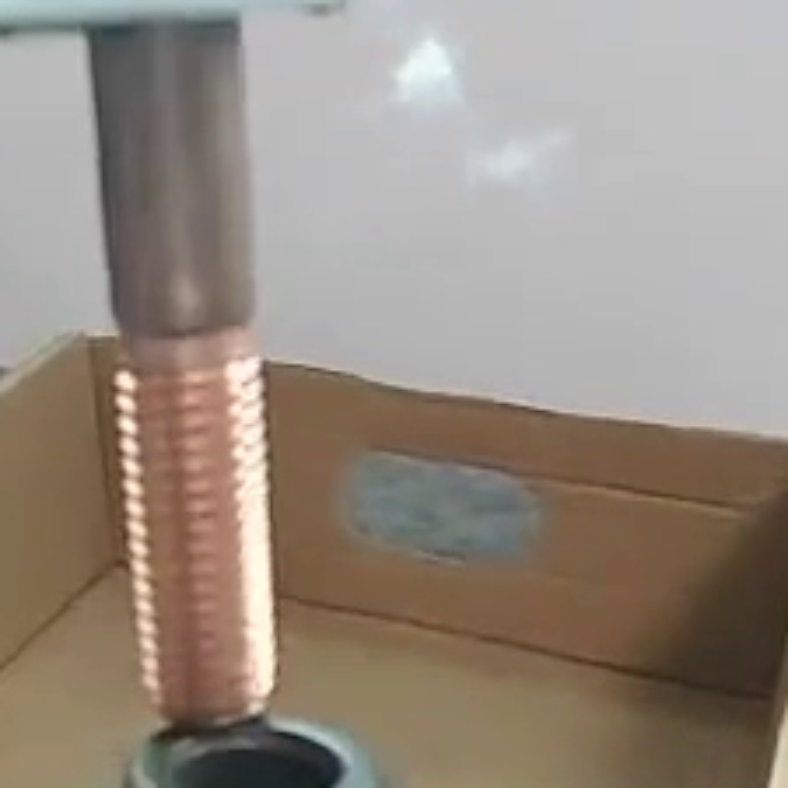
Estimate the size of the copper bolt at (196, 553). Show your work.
Physical size ≈ 2.9 cm
Endpoints: (186, 336), (205, 724)
Size in the image = √((205 − 186)² + (724 − 336)²) = 388 px
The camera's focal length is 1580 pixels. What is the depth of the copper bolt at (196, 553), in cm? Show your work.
Distance from the camera = focal length × physical size ÷ size in the image = 1580 × 2.9 ÷ 388 = 11.8 cm
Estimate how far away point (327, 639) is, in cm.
40.1
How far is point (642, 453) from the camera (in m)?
0.37
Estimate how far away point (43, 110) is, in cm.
48.6
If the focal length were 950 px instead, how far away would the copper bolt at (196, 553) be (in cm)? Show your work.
Distance from the camera = focal length × physical size ÷ size in the image = 950 × 2.9 ÷ 388 = 7.1 cm
